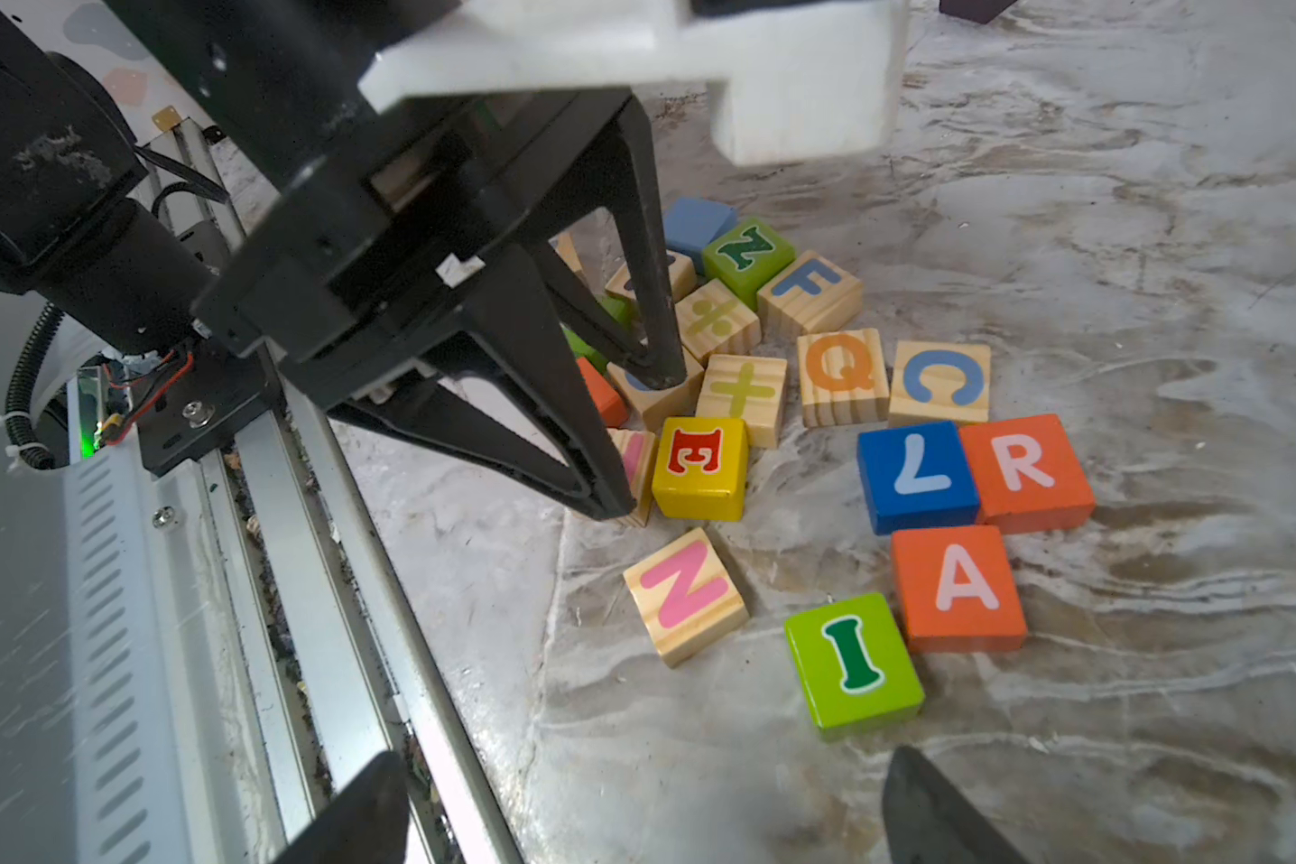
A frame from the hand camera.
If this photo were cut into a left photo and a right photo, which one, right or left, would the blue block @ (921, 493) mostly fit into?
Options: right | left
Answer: right
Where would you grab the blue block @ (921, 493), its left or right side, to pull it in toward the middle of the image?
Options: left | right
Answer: left
